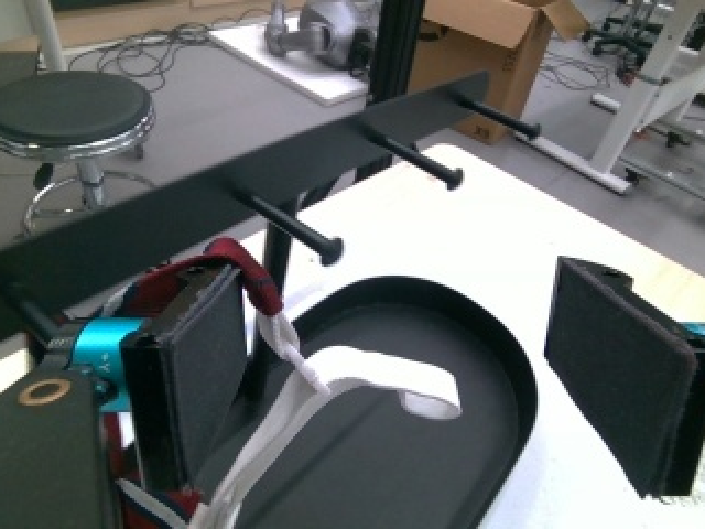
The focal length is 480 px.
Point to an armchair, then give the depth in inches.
This image doesn't seem to have an armchair in it.
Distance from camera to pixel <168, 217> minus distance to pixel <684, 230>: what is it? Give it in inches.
-63.0 inches, approximately.
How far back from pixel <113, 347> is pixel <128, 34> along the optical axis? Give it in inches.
88.1 inches more distance.
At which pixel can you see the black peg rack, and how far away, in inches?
<214, 203>, 5.6 inches
